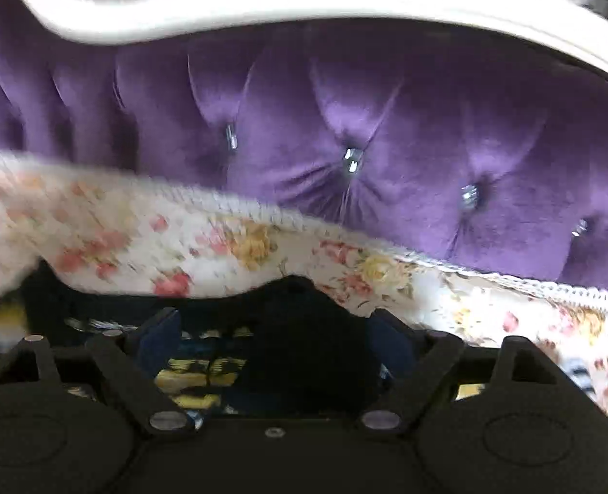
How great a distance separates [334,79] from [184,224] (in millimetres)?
141

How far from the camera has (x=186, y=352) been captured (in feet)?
0.56

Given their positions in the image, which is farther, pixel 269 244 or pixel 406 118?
pixel 269 244

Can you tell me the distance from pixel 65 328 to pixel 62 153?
23.3cm

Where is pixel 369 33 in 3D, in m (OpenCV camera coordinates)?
(0.044, -0.134, 0.196)

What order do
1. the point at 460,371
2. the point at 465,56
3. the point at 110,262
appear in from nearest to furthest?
the point at 460,371 → the point at 465,56 → the point at 110,262

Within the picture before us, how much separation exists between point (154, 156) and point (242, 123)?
0.317 ft

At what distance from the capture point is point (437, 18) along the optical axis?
18.5 centimetres

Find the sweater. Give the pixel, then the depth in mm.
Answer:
(200, 374), 163 mm

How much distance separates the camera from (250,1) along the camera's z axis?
0.22 meters

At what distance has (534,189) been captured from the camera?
0.20 metres

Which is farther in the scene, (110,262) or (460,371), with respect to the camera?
(110,262)

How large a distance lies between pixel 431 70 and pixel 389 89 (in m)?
0.03

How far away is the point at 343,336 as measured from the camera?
17.4cm

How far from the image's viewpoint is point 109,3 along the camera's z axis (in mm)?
252

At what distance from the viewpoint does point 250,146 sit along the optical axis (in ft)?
0.81

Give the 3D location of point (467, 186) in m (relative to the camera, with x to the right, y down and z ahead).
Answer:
(0.106, -0.038, 0.212)

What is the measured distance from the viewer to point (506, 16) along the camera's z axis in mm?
169
